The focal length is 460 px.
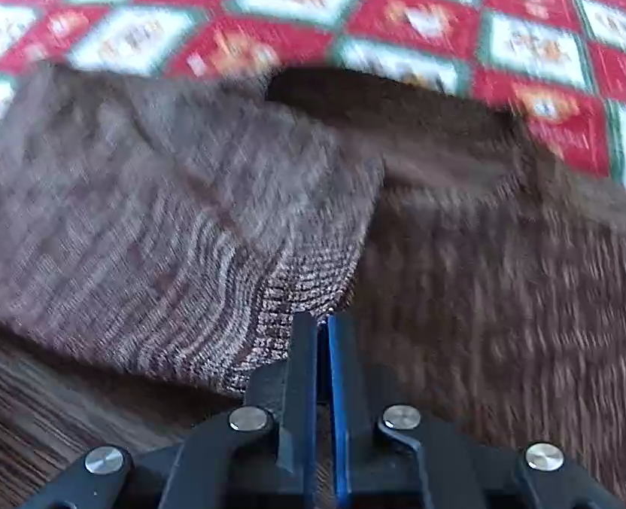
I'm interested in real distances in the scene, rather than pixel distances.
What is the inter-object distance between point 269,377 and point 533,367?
0.11m

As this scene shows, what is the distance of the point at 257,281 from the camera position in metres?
0.17

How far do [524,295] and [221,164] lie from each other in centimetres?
13.9

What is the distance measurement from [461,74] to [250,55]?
134 mm

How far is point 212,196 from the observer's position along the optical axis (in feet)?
0.61

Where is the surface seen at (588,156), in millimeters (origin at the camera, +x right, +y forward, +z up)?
(158, 227, 52)

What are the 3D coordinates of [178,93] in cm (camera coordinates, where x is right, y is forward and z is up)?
(-6.9, 21.9, 8.1)

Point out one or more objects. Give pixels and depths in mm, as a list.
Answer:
- ribbed hem (311, 259): 168 mm
- brown knit sweater (537, 291): 176 mm

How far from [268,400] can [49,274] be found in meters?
0.14

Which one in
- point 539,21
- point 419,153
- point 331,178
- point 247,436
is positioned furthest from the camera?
point 539,21

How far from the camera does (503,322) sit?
0.17 metres

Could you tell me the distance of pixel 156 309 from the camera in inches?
6.50

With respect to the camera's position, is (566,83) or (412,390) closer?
(412,390)

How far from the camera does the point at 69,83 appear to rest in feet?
0.76

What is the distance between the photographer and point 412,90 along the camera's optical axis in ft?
0.72

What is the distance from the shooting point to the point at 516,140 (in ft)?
0.68

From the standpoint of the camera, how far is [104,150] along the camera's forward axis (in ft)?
0.68

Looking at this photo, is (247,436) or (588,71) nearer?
(247,436)
